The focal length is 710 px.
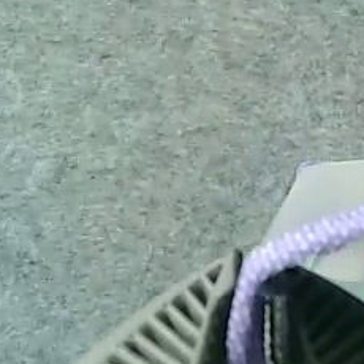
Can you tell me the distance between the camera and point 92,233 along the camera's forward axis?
0.306 metres

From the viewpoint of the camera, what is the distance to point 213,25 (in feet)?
1.140

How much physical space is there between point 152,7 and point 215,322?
0.859 ft

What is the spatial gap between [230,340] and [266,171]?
0.197m

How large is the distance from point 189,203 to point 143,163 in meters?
0.028

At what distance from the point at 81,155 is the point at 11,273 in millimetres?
57

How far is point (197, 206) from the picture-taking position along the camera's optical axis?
1.008 ft

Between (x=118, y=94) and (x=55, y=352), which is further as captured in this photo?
(x=118, y=94)

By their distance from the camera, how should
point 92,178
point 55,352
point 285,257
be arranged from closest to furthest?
point 285,257 < point 55,352 < point 92,178

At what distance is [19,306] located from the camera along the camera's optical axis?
29.5 cm

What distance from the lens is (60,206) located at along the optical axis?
12.29 inches

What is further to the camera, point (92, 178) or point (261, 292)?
point (92, 178)

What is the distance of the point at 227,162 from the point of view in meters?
0.315

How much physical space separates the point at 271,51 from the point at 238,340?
240mm

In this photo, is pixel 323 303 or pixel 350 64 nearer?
pixel 323 303

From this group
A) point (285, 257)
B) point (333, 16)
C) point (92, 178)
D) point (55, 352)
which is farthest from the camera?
point (333, 16)

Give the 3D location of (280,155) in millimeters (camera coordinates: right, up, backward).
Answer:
(43, 12, -314)

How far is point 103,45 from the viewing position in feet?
1.139

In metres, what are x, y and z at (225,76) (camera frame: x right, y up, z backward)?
(0.020, 0.049, -0.334)

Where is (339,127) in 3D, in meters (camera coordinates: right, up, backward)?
(0.071, 0.025, -0.318)

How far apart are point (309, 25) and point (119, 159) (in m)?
0.113

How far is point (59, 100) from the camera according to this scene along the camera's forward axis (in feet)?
1.100

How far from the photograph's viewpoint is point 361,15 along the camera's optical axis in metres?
0.345
